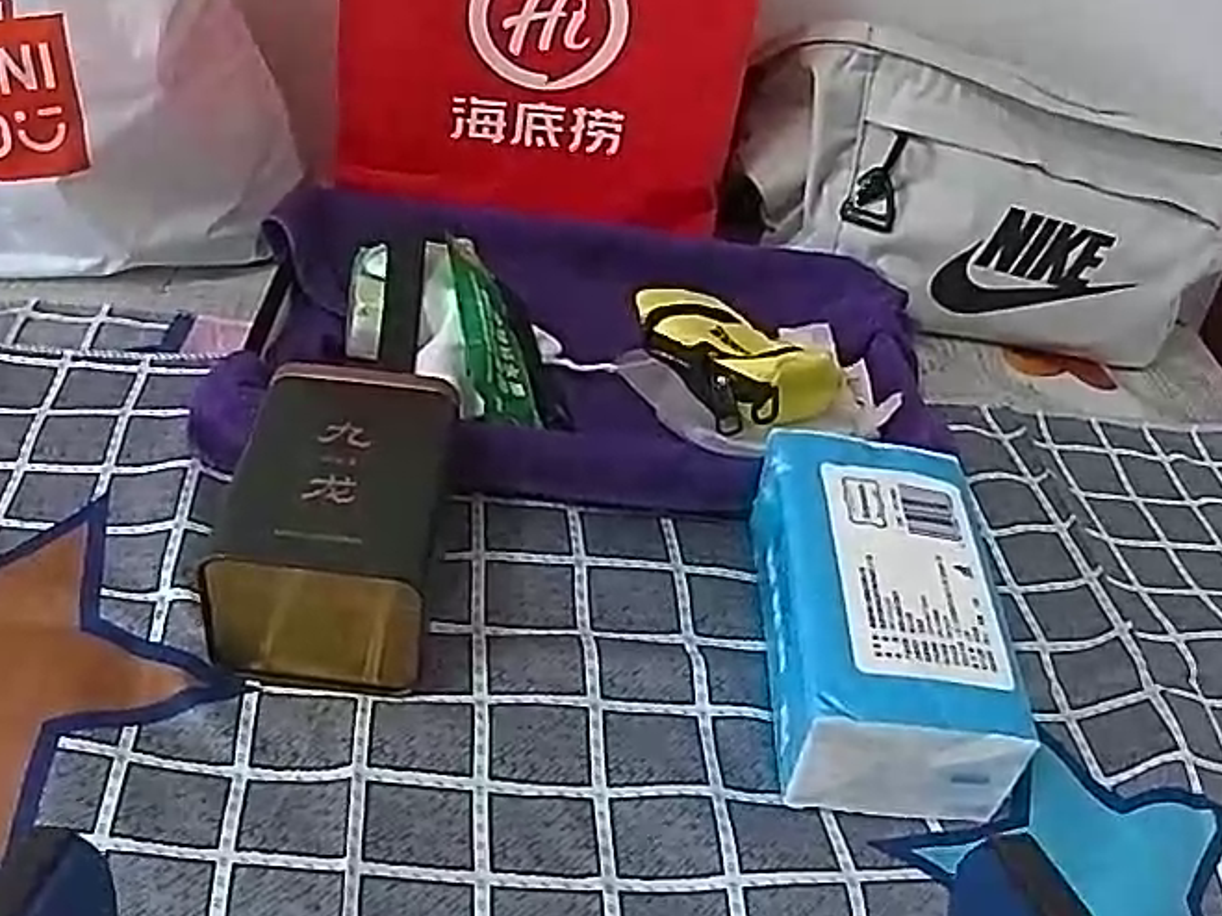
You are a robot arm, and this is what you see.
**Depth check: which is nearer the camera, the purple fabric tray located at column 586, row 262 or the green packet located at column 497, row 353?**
the green packet

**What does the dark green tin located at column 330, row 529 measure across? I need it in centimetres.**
7.8 cm

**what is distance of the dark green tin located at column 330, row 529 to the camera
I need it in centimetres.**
39.1 cm

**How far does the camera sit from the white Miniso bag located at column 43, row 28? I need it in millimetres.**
468 mm

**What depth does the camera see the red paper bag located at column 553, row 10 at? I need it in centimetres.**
56.4 cm

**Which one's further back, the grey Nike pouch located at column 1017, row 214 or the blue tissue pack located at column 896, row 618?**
the grey Nike pouch

